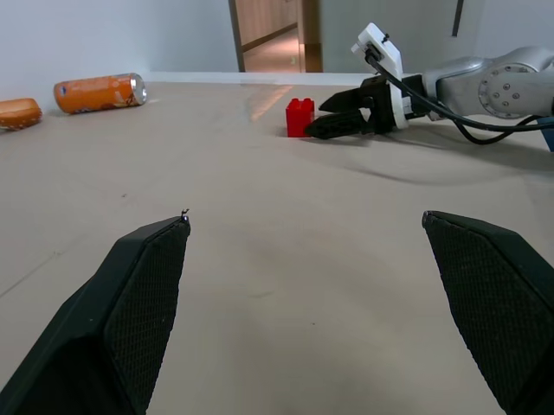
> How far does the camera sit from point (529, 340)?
6.1 centimetres.
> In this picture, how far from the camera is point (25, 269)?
27.1 centimetres.
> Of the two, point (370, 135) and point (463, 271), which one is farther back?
Point (370, 135).
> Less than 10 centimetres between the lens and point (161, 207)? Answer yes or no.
No.
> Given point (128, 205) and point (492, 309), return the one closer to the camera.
Point (492, 309).
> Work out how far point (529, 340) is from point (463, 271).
2.3 centimetres.
